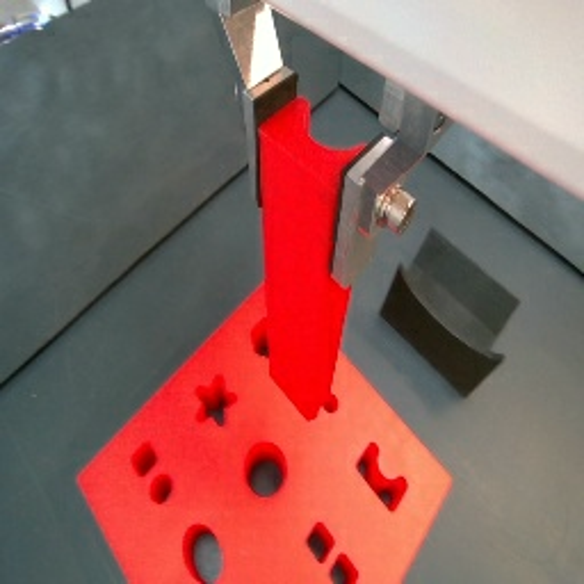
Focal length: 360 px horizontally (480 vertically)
does point (322, 76) sit further than 20 centimeters away from the lens
Return a boolean. true
What distance separates point (484, 325) from the camera? 42.7 centimeters or so.
Point (441, 172) or point (509, 452), farther from camera? That would be point (441, 172).
Find the depth of point (443, 434). Roughly 37.5 centimeters.
What's the distance from my viewpoint to point (62, 400)? 36.9 centimeters, roughly.
i need the depth for point (489, 500) About 35.0 centimeters.
